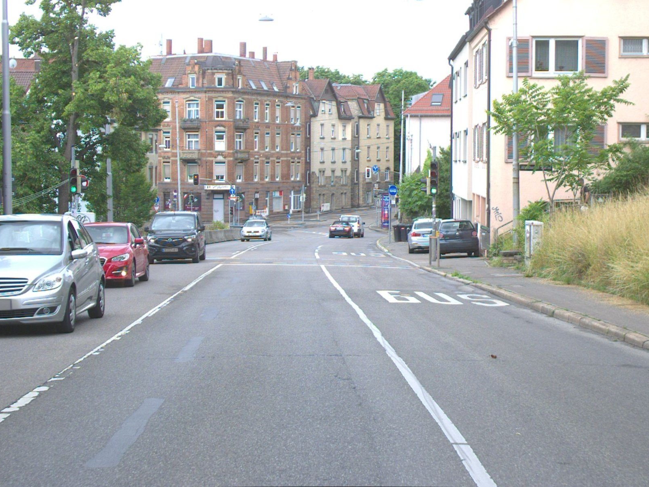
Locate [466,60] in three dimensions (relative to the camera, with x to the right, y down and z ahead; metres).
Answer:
(7.05, -9.00, 68.91)

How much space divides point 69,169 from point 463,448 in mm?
51934

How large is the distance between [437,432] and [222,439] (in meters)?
1.56

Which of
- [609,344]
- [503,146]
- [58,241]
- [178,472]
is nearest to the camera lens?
[178,472]

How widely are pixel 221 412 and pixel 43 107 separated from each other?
52.8 meters

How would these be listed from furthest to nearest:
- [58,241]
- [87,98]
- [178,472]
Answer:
1. [87,98]
2. [58,241]
3. [178,472]

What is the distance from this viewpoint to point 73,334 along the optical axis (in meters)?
18.3

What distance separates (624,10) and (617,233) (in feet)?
73.3

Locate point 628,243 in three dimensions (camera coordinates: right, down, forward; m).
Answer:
(5.84, -0.01, 26.69)

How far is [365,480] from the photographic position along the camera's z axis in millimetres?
8214

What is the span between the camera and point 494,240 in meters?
47.6

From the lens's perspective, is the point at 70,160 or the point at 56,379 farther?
the point at 70,160

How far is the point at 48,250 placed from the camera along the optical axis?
19.2 m

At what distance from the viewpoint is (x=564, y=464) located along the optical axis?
8777 mm

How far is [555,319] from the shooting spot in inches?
873

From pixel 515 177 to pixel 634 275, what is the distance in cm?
2524

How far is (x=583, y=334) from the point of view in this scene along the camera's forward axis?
1931cm

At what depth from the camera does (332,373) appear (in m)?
13.6

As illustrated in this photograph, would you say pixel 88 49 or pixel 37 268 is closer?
pixel 37 268

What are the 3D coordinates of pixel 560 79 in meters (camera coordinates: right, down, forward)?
(8.18, -5.64, 48.12)

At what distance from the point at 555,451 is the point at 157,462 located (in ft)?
8.61

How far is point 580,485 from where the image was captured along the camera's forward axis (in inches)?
322

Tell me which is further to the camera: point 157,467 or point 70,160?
point 70,160
